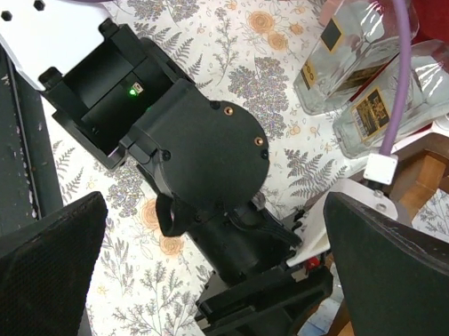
**Is the bottle at (444, 84) to the left of the parallel jaws? Return a boolean.**
false

**Which side of the image should the dark label at (371, 116) move toward to become horizontally centred?**
left

**Is advancing the gripper 5 in enough to take its fingertips past the bottle at (444, 84)? Return a boolean.**
false

